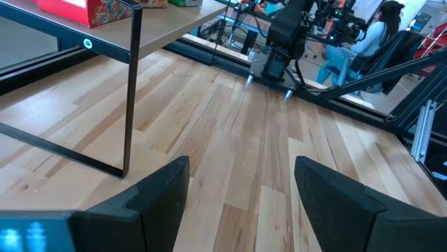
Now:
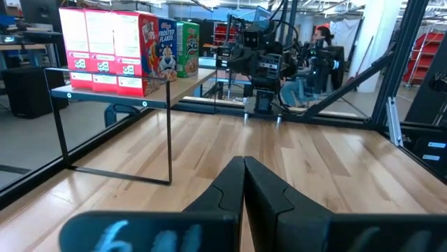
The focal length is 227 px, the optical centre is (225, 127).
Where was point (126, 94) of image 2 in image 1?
[54, 14]
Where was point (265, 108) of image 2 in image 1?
[276, 75]
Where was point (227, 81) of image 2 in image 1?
[232, 22]
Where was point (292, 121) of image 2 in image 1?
[304, 99]
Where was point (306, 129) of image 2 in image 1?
[319, 114]
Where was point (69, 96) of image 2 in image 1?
out of view
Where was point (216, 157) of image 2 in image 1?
[201, 136]
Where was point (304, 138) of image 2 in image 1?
[315, 126]
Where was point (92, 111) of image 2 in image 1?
hidden
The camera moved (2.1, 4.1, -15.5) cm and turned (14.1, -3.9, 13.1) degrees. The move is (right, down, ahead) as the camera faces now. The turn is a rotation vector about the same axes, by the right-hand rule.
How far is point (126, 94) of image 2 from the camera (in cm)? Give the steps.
Same point in image 1: (54, 14)
Lens distortion: small
Corrected for the turn = (54, 14) rotated by (-14.1, 3.9, -13.1) degrees = (74, 115)
Shift in x = 74 - 126 = -52 px
Pixels from centre = 74 - 225 = -151 px
Depth = (focal length × move right - pixels from centre × move ahead) / shift = (227 × 2.1 - (-151) × (-15.5)) / (-52) = (476.7 - 2340.5) / (-52) = -1863.8 / (-52) = 35.8 cm
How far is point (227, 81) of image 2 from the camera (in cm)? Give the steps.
Same point in image 1: (232, 22)
Lens distortion: small
Corrected for the turn = (232, 22) rotated by (-14.1, 3.9, -13.1) degrees = (230, 83)
Shift in x = 230 - 227 = 3 px, too small to triangulate
Estimated depth ≈ 185.4 cm
